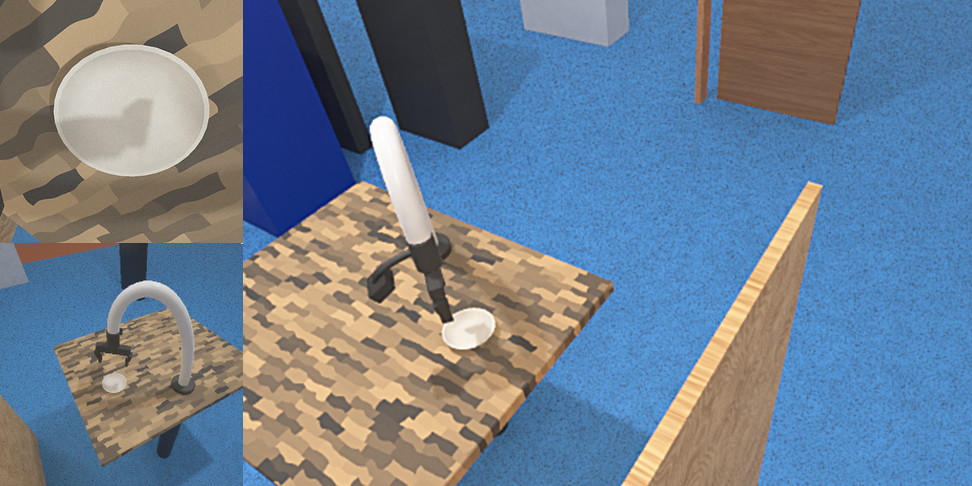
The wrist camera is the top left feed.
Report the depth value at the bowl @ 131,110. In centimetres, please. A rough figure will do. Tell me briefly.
20 centimeters from the camera.

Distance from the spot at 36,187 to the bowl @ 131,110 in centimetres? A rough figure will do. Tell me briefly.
I get 11 centimeters.

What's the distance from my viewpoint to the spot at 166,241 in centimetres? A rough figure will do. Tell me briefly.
29 centimeters or so.

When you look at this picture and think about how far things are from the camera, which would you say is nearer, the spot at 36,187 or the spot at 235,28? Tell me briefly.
It looks like the spot at 235,28 is nearer.

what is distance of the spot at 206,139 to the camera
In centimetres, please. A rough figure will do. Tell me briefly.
Roughly 22 centimeters.

